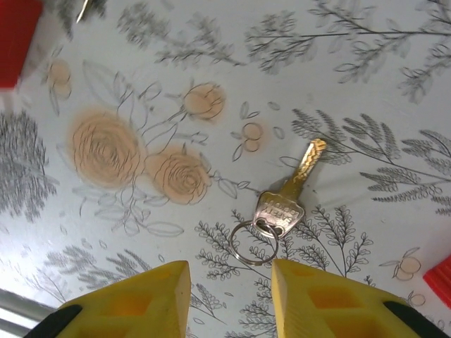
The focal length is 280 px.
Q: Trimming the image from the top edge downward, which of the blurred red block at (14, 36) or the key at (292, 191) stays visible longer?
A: the key
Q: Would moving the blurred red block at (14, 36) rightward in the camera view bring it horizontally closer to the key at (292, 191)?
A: yes
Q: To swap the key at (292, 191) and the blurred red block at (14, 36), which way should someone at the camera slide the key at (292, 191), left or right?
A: left
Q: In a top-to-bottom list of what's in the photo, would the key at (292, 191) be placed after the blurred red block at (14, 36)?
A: yes
